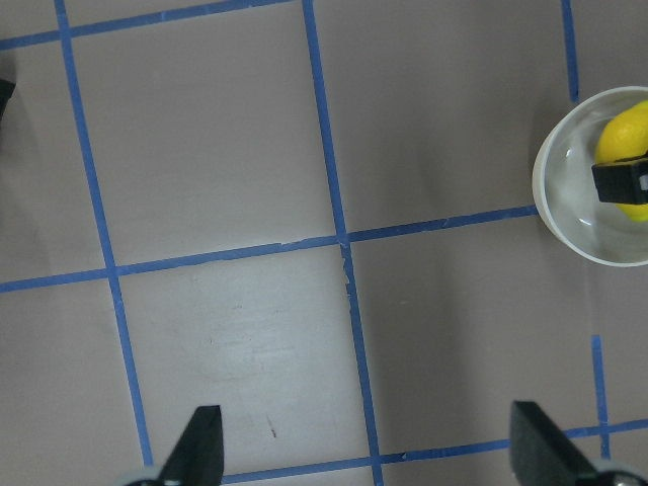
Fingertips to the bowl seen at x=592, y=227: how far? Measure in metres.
approx. 0.405m
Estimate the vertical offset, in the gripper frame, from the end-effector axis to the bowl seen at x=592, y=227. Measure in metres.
0.040m up
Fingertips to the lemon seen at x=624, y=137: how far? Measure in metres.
approx. 0.355m
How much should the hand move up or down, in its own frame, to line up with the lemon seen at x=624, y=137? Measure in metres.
0.120m up
